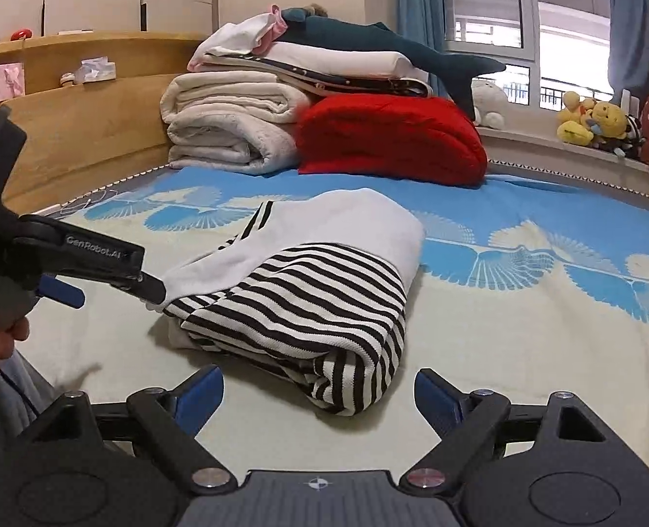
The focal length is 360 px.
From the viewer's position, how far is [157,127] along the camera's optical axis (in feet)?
4.309

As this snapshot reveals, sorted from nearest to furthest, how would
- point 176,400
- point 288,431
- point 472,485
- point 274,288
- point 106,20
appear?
point 472,485 < point 176,400 < point 288,431 < point 274,288 < point 106,20

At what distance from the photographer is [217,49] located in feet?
3.800

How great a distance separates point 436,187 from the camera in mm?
1000

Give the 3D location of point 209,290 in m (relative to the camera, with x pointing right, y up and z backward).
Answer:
(-0.123, -0.028, -0.372)

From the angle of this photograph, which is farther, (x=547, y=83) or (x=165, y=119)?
(x=547, y=83)

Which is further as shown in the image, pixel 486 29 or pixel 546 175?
pixel 486 29

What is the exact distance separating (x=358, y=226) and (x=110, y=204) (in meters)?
0.896

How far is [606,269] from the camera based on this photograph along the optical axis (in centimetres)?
52.4

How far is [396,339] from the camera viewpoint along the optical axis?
0.311 meters

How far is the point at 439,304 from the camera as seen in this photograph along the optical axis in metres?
0.437

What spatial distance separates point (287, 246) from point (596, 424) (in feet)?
1.209

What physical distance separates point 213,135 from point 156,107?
0.337 m

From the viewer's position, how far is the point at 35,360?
0.334 meters

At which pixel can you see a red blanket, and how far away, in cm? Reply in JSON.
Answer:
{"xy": [391, 136], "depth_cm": 101.9}

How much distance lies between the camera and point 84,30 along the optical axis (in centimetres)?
94.0

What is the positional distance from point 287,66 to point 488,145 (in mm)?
861

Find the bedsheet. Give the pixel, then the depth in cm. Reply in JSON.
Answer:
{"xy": [542, 330], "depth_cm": 38.0}

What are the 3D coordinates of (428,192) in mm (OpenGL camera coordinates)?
(282, 196, -945)
